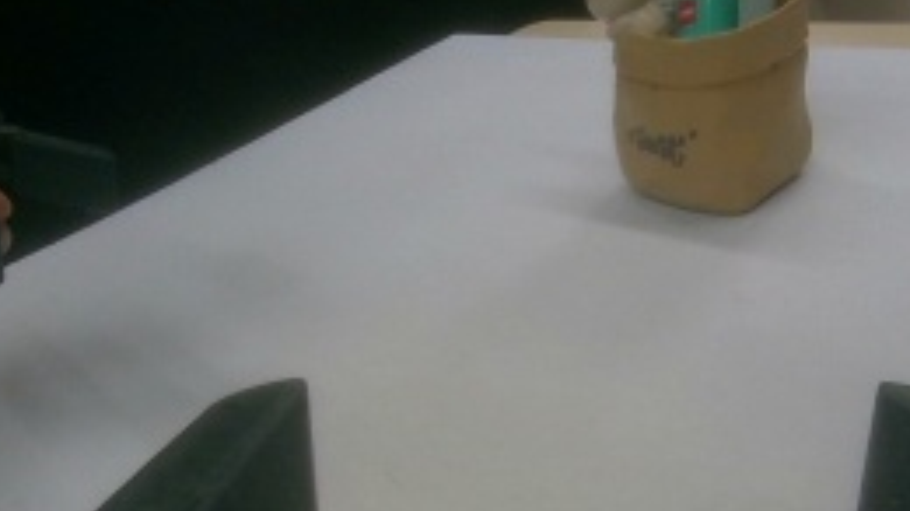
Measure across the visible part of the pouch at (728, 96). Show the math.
Actual size ≈ 7.5 cm
Edge pixels: (616, 100), (802, 95)
Apparent size = √((802 − 616)² + (100 − 95)²) = 186 px
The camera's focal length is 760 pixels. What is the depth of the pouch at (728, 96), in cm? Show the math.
Distance = focal length × actual size ÷ apparent size = 760 × 7.5 ÷ 186 = 30.6 cm
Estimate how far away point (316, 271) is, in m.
0.384
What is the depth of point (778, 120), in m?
0.306
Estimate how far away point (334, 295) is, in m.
0.360
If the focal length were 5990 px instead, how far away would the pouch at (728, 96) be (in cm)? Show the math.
Distance = focal length × actual size ÷ apparent size = 5990 × 7.5 ÷ 186 = 241.5 cm
